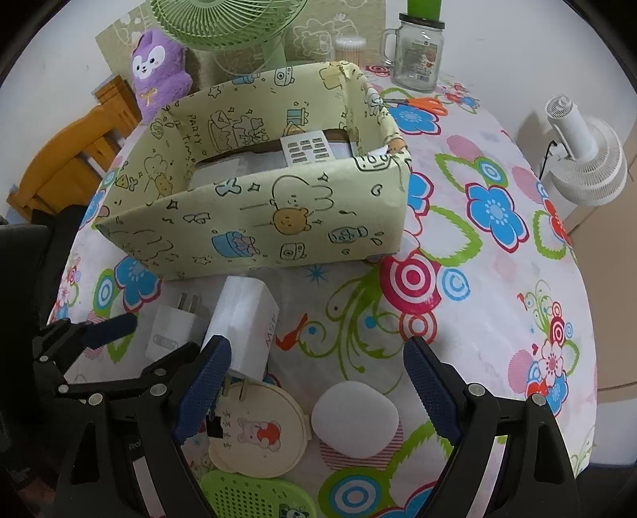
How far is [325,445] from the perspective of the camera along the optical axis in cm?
13.7

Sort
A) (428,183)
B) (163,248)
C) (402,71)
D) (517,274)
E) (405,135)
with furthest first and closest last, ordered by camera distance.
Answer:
(402,71)
(405,135)
(428,183)
(517,274)
(163,248)

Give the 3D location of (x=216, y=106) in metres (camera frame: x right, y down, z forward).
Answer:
(-0.095, -0.157, 0.178)

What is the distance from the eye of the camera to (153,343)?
0.497 feet

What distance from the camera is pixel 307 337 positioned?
0.169 meters

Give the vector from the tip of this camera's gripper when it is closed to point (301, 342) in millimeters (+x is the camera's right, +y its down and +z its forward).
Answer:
(-12, 12, 38)

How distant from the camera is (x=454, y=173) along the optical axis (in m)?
0.217

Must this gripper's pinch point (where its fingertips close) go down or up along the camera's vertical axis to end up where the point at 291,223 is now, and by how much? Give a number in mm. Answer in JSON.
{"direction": "up", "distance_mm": 63}

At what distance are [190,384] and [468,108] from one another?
18.76 inches

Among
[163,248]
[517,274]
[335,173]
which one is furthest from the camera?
[517,274]

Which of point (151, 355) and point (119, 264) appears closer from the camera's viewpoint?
point (151, 355)

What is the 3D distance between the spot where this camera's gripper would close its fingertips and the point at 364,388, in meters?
0.046

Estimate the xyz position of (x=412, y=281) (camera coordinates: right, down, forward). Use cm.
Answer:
(7.3, 0.7, 17.7)

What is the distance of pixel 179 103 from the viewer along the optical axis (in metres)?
0.169

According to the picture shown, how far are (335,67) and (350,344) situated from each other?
0.758 ft

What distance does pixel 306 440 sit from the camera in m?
0.133

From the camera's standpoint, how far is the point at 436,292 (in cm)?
17.1

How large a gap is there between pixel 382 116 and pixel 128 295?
0.887ft

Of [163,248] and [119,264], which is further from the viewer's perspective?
[119,264]

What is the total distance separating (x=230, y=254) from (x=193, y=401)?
0.343ft

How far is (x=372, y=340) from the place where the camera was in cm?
16.3

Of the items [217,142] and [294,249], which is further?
[217,142]

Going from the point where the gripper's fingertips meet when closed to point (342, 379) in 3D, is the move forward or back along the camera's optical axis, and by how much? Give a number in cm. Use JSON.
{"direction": "forward", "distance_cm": 2.6}

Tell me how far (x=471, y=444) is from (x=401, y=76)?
1.483 ft

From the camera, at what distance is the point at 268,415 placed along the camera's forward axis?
14.1 cm

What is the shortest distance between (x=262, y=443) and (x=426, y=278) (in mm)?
170

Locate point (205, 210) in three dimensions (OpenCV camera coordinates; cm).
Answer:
(-5.6, -3.1, 11.2)
